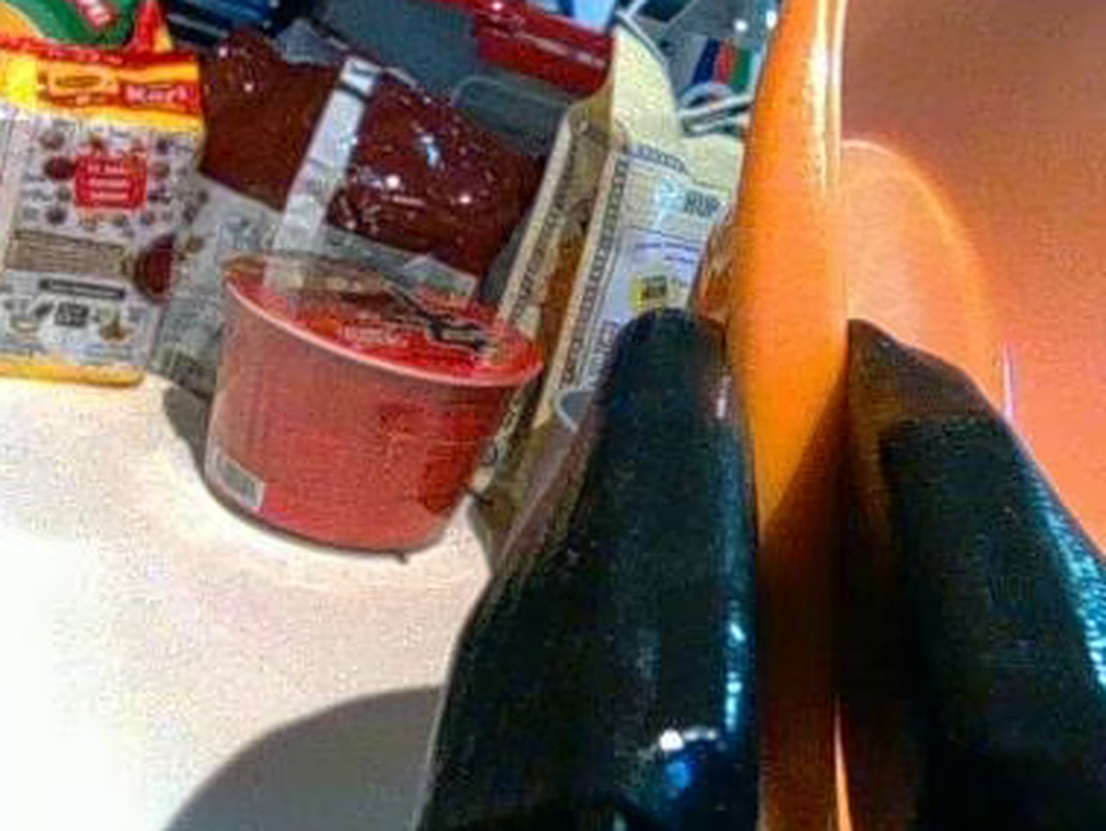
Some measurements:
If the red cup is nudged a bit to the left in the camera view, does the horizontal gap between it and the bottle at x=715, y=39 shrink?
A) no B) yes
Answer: A
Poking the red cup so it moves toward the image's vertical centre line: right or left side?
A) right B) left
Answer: B
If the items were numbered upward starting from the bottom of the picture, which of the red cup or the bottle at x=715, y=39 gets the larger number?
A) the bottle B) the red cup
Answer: A
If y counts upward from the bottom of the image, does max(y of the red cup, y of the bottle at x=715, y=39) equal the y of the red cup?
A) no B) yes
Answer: A
